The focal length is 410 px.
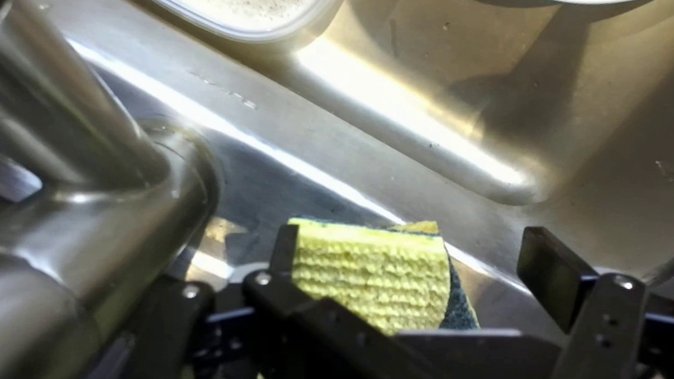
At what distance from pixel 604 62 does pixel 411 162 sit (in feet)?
0.474

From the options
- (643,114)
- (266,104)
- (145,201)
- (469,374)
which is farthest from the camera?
(643,114)

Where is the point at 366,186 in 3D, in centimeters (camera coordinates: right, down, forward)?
(1.6, -0.2, 21.5)

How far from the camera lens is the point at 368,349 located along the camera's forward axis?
7.9 cm

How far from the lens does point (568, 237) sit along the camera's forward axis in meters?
0.250

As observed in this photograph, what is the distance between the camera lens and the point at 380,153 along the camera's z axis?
263 millimetres

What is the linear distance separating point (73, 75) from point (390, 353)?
108 millimetres

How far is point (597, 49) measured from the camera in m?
0.277

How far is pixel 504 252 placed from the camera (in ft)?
0.775

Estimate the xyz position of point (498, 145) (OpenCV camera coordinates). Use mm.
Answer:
(118, -32, 301)

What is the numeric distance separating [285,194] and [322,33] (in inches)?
5.33

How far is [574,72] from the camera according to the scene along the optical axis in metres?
0.284

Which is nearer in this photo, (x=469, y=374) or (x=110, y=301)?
(x=469, y=374)

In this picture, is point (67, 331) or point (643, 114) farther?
point (643, 114)

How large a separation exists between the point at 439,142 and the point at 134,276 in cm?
22.0

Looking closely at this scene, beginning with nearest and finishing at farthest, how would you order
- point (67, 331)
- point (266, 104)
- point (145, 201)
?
1. point (67, 331)
2. point (145, 201)
3. point (266, 104)

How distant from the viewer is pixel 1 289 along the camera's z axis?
98 mm

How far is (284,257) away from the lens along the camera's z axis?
12.6 cm

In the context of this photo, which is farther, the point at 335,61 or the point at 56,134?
the point at 335,61

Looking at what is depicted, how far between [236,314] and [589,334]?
8.4cm

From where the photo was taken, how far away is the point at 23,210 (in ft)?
0.411

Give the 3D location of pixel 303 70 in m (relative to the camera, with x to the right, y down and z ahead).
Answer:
(-0.023, -0.081, 0.279)

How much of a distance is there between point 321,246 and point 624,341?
107 mm
